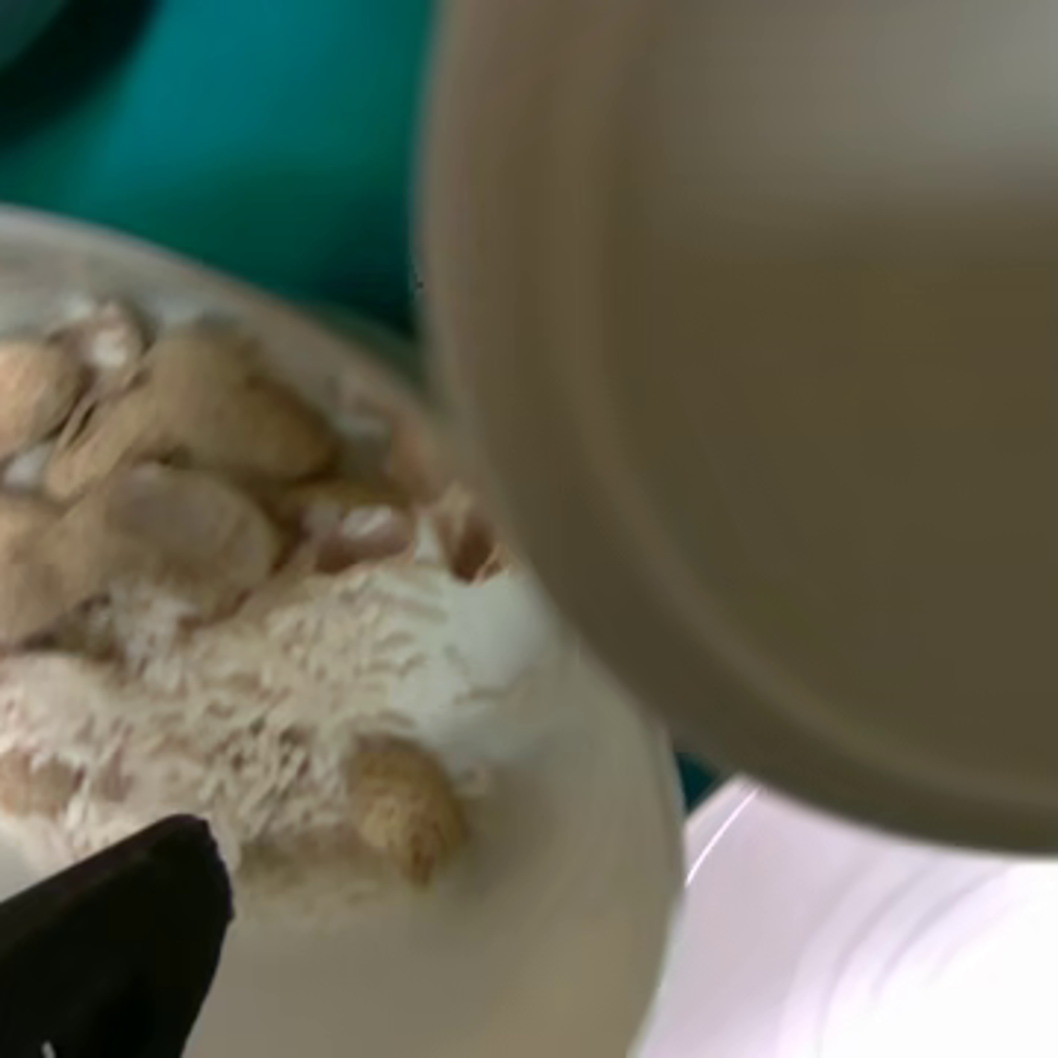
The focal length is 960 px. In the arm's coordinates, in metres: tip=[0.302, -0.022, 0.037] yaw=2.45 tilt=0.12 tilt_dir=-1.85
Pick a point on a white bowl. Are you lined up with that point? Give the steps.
White bowl: pixel (506, 968)
Where the gripper would land: (683, 677)
Error right in the image ≈ -0.024 m
Error up in the image ≈ -0.041 m
Image right, in the arm's axes = (cos(yaw), sin(yaw)) = (cos(2.45), sin(2.45)) = (-0.770, 0.638)
Image up, in the arm's axes = (-sin(yaw), cos(yaw)) = (-0.638, -0.770)
Move = error right · image right + error up · image up = -0.024 · (-0.770, 0.638) + (-0.041) · (-0.638, -0.770) = (0.045, 0.016) m
New position = tip + move = (0.302, -0.022) + (0.045, 0.016) = (0.347, -0.006) m
Length of the move = √(0.045² + 0.016²) = 0.048 m
Lined up (within 0.02 m)? 0.048 ≥ 0.02, so no
